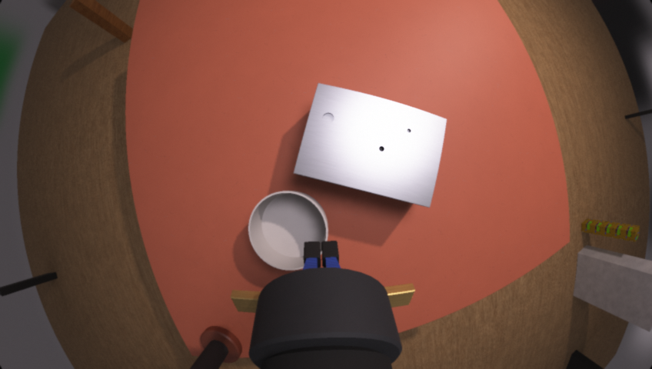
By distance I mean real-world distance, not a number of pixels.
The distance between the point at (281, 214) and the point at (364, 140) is 17.3 cm.
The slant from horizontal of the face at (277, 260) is 88 degrees.
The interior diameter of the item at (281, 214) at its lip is 10.8 cm.
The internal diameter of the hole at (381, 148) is 0.8 cm.
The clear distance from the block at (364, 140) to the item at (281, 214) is 2.4 cm.
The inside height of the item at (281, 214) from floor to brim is 5.0 cm.
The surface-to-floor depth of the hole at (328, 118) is 0.4 cm.
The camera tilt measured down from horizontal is 88 degrees.
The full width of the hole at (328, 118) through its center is 1.5 cm.
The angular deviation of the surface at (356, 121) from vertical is 90 degrees.
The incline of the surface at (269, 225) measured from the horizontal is 0 degrees.
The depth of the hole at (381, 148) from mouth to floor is 1.5 cm.
